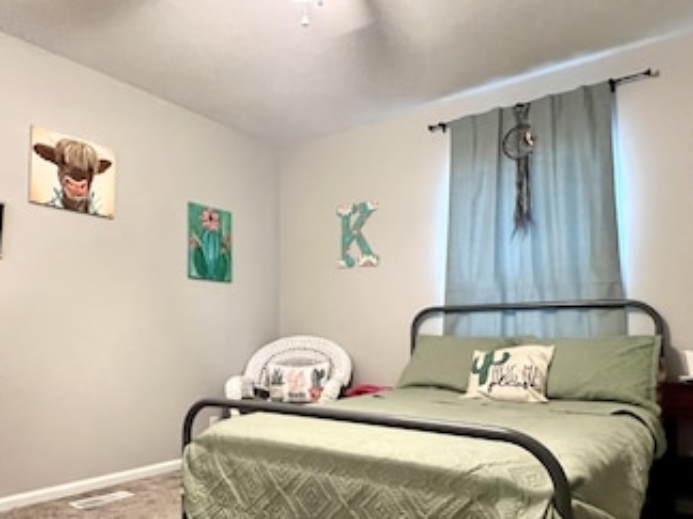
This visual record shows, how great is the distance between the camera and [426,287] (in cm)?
381

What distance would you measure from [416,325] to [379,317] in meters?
0.32

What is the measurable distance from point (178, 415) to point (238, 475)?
1.87m

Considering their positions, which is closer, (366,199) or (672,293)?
(672,293)

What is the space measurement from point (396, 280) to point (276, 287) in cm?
106

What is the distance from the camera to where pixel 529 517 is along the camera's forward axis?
1.30 metres

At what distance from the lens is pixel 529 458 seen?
1508mm

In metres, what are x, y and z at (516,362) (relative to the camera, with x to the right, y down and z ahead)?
(0.86, 0.56, 2.93)

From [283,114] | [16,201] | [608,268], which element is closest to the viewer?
[16,201]

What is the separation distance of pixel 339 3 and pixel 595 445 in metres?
2.16

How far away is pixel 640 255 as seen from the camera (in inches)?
127

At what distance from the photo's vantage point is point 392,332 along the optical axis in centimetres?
389

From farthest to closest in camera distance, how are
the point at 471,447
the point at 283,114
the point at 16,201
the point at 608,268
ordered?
the point at 283,114, the point at 608,268, the point at 16,201, the point at 471,447

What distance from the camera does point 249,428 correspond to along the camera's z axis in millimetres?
1897

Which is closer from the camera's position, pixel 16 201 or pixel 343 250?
pixel 16 201

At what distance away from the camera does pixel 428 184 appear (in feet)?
12.9

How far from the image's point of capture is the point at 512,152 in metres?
3.58

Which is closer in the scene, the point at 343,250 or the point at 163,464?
the point at 163,464

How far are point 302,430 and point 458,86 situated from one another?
261 centimetres

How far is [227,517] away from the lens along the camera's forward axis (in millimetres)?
1779

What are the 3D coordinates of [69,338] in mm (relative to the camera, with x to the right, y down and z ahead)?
(-1581, 457, 2868)

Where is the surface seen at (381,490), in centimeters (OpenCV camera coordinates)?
(9, 68, 154)

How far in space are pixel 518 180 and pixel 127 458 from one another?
2.92 metres
